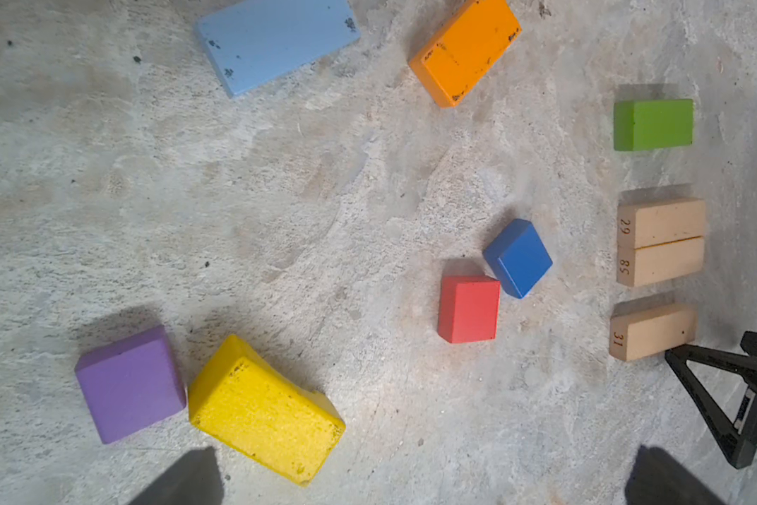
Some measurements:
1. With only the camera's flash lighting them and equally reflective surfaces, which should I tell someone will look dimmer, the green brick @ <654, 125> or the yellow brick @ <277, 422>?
the green brick
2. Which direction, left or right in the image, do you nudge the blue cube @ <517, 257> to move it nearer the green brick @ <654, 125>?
right
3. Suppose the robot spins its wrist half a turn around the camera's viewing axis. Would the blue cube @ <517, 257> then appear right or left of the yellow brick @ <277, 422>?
left
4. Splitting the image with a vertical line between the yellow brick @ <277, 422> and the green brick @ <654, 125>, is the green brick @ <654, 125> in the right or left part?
right
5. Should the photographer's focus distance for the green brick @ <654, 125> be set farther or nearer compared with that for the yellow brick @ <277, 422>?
farther
